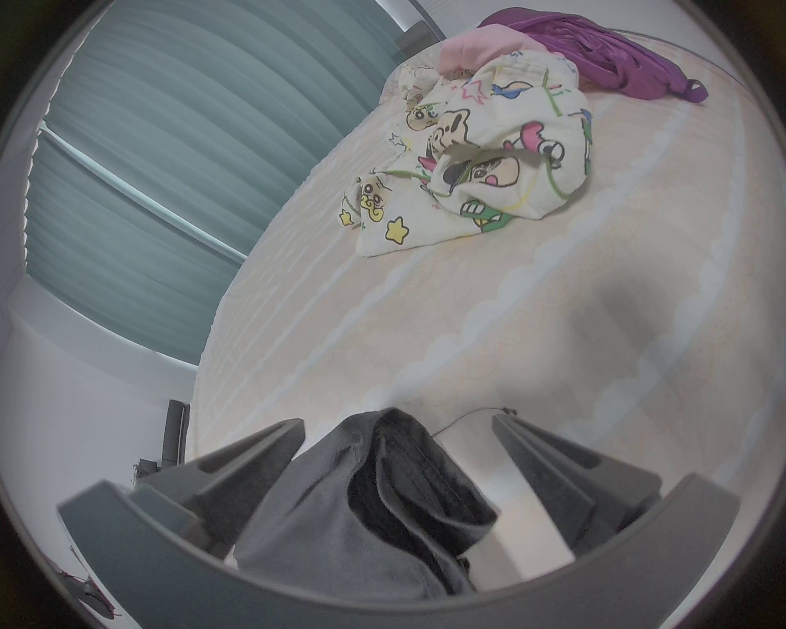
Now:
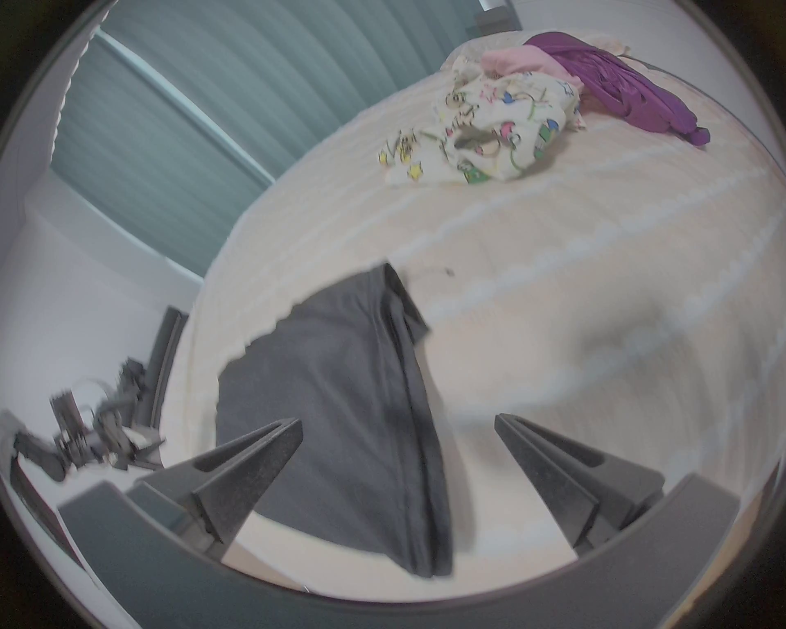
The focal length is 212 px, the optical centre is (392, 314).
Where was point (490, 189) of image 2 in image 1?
[525, 238]
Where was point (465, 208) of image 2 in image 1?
[498, 281]
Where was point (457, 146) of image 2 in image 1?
[448, 180]
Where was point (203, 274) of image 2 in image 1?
[197, 364]
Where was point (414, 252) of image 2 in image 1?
[437, 378]
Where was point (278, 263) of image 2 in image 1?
[257, 374]
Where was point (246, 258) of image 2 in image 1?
[228, 358]
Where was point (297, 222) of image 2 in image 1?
[268, 316]
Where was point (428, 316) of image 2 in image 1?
[495, 499]
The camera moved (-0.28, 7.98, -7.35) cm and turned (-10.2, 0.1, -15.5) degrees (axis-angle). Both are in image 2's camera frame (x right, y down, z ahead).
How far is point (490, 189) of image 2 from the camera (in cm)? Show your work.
Same point in image 1: (525, 238)
Lens distortion: too large to triangulate
Estimated depth ≈ 17.9 cm
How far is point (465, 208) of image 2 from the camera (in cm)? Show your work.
Same point in image 1: (498, 281)
Lens distortion: too large to triangulate
Estimated depth ≈ 18.5 cm
